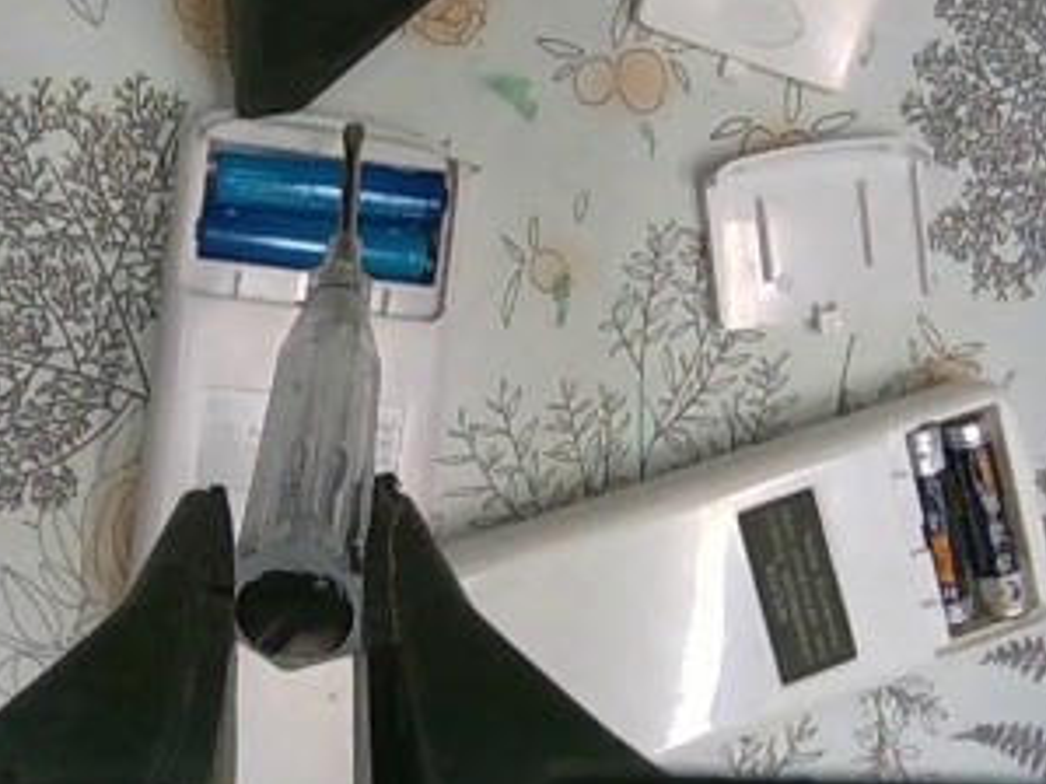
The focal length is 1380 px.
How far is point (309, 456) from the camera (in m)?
0.14
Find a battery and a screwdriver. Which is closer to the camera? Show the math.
Battery: pixel (998, 589), depth ≈ 28.3 cm
Screwdriver: pixel (299, 565), depth ≈ 12.5 cm
Comparison: 12.5 < 28.3
Closer: screwdriver
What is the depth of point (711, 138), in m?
0.28
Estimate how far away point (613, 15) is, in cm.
27.6
